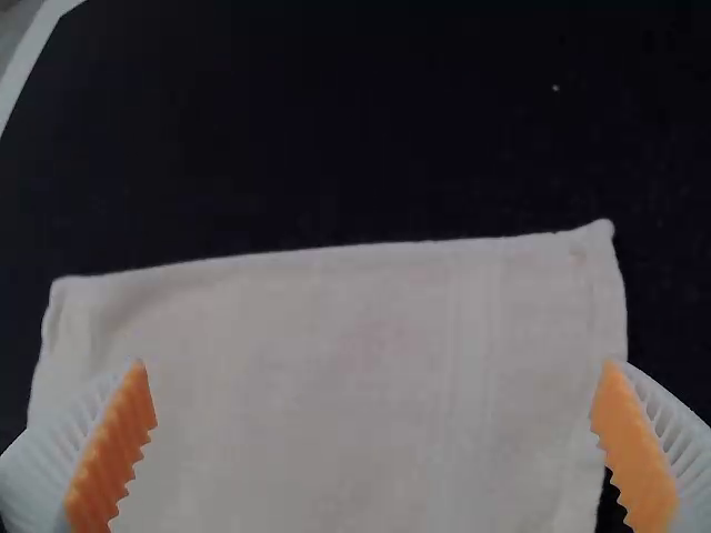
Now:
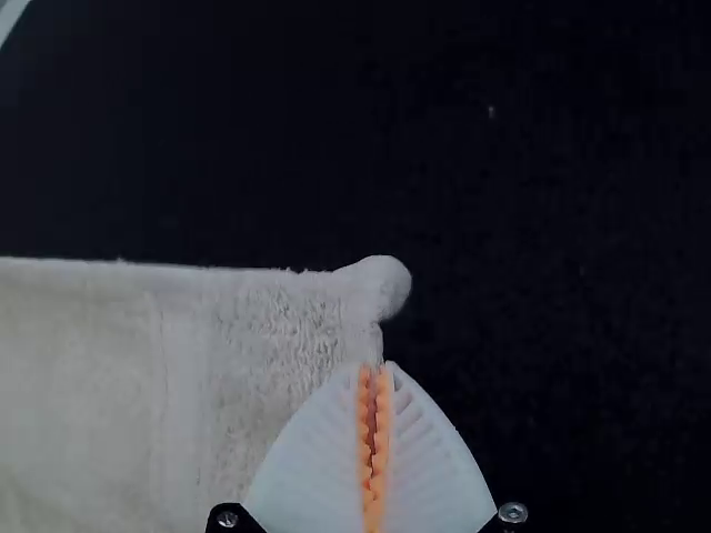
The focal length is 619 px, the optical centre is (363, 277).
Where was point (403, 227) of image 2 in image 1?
[492, 200]
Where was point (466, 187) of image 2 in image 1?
[547, 158]
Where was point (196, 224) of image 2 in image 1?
[280, 214]
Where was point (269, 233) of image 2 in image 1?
[358, 217]
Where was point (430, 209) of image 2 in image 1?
[516, 181]
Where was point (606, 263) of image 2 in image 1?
[684, 222]
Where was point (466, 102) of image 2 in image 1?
[536, 77]
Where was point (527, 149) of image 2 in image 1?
[600, 118]
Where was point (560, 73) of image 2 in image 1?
[620, 45]
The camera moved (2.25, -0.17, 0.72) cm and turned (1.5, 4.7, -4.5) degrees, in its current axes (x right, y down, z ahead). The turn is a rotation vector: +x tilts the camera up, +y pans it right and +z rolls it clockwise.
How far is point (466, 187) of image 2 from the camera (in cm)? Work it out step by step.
Match in image 1: (547, 158)
Lens distortion: too large to triangulate
Depth ≈ 29.3 cm
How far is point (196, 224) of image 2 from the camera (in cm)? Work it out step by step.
Match in image 1: (280, 214)
Lens distortion: too large to triangulate
Depth ≈ 35.2 cm
